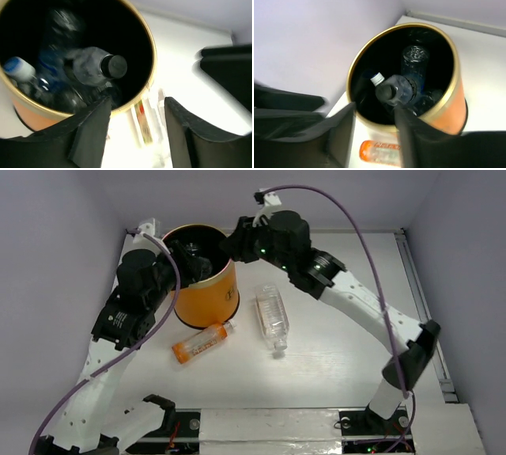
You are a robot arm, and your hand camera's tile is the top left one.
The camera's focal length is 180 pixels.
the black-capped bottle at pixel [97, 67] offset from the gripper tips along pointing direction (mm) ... 100
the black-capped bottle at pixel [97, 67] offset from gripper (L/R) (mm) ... left by 60
